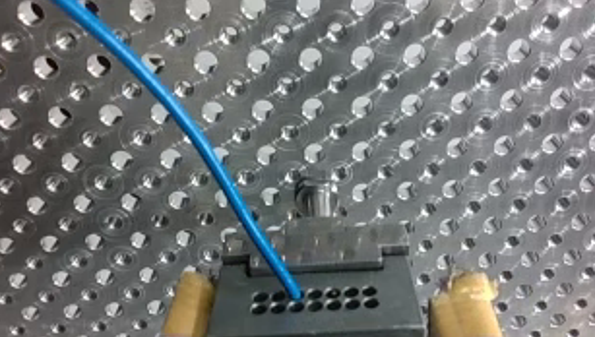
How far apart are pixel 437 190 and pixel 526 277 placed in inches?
2.71

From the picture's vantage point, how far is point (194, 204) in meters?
0.256

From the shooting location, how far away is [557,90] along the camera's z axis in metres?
0.231

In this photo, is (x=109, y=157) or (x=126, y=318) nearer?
(x=109, y=157)

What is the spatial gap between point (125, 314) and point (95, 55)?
0.419 ft

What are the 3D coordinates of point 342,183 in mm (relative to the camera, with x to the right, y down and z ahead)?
(19, 6, 251)

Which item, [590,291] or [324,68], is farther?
[590,291]

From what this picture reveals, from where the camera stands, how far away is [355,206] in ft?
0.841

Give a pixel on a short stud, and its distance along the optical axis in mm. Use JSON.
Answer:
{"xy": [318, 194], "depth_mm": 247}

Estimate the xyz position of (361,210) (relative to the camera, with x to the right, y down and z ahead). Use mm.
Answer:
(28, 18, 258)

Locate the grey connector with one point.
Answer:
(330, 328)

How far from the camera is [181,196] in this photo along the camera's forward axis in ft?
0.842

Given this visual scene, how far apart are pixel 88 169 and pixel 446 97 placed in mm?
150

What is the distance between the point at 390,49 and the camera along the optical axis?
0.224 meters

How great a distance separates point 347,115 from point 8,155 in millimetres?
139

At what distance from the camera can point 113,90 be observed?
0.763 feet

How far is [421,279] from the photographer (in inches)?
10.96

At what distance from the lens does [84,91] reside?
0.234m

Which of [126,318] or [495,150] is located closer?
[495,150]
